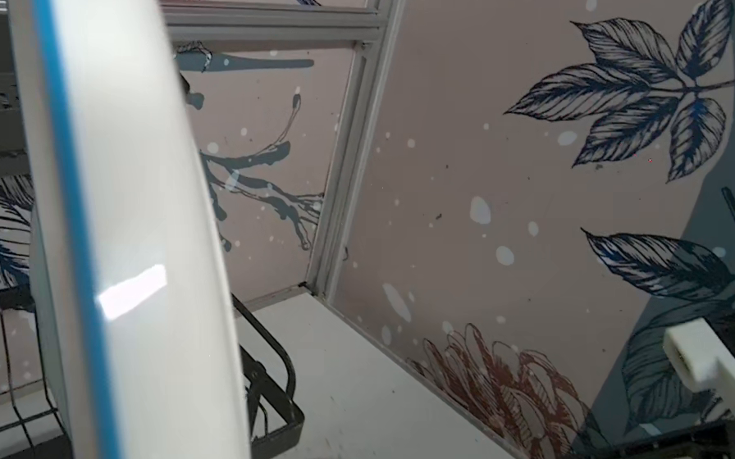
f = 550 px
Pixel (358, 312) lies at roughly 38.4 inches from the camera.
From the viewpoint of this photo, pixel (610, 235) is 27.4 inches away.
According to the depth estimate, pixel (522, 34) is 27.9 inches from the camera.
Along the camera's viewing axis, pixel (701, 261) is 25.7 inches out.
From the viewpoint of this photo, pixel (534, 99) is 28.2 inches away.
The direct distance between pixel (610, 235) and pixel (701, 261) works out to 3.1 inches.
